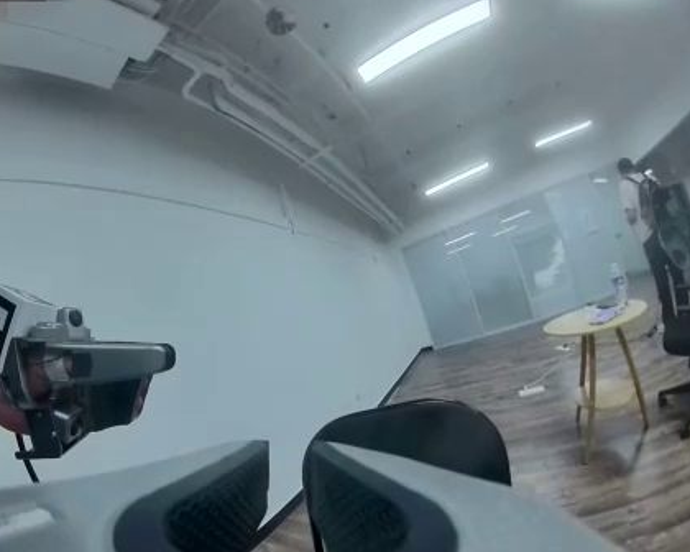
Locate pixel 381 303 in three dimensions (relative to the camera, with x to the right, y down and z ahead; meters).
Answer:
(0.563, 0.402, 3.776)

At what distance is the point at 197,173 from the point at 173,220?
0.52 m

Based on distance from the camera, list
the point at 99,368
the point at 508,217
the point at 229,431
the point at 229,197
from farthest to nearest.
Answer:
1. the point at 508,217
2. the point at 229,197
3. the point at 229,431
4. the point at 99,368

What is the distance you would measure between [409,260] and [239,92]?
15.005 ft

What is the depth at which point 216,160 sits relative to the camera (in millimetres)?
1779

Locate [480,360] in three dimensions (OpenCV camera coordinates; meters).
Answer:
(1.964, 1.122, 3.295)

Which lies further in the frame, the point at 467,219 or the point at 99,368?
the point at 467,219

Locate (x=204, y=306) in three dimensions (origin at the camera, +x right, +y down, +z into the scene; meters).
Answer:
(-0.783, 0.155, 1.232)

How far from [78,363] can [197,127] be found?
2.31 meters

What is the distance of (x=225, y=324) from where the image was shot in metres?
1.31

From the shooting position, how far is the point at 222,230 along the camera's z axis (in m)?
1.58

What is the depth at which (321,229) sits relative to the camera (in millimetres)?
2898

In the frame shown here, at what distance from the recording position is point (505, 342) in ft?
12.28

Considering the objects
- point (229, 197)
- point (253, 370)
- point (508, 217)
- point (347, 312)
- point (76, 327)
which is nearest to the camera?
point (76, 327)

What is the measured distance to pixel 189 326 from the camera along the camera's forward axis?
3.632 ft

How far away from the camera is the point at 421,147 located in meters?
4.34

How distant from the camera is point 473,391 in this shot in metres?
2.35

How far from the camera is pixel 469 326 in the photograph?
15.915 feet

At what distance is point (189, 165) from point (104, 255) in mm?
978

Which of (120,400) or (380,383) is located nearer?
(120,400)

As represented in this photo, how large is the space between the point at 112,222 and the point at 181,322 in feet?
2.12

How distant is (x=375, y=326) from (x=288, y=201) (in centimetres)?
189.1

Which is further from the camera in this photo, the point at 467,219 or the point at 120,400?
the point at 467,219
